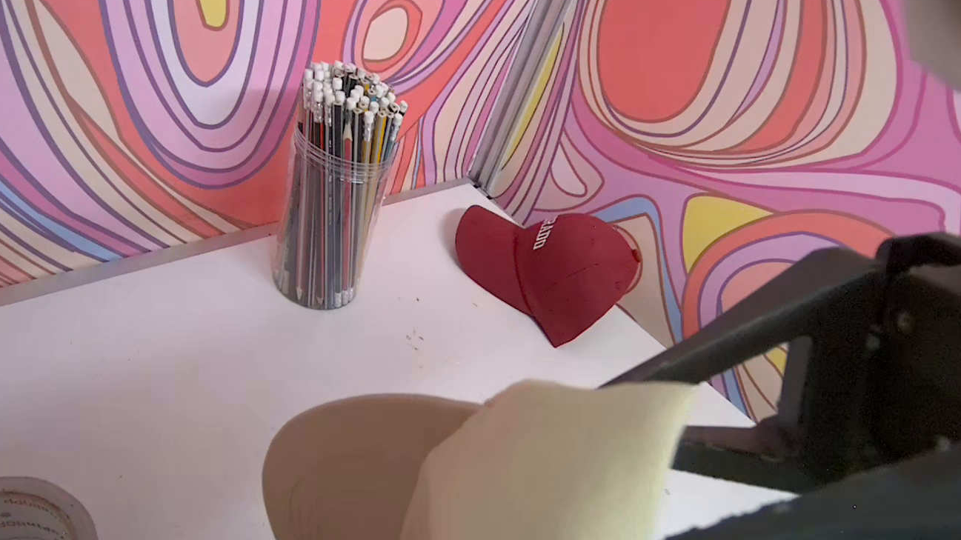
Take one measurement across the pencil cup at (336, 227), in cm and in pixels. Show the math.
True size ≈ 7.6 cm
Endpoints: (283, 214), (370, 236)
Size in pixels = √((370 - 283)² + (236 - 214)²) = 90 px
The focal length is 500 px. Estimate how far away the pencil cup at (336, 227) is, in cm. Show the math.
Distance = focal length · true size / size in pixels = 500 · 7.6 / 90 = 42.2 cm
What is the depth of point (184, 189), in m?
0.473
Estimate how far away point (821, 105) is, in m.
0.533
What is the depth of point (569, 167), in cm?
74.2
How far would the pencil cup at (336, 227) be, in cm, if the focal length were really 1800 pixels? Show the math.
Distance = focal length · true size / size in pixels = 1800 · 7.6 / 90 = 152.0 cm
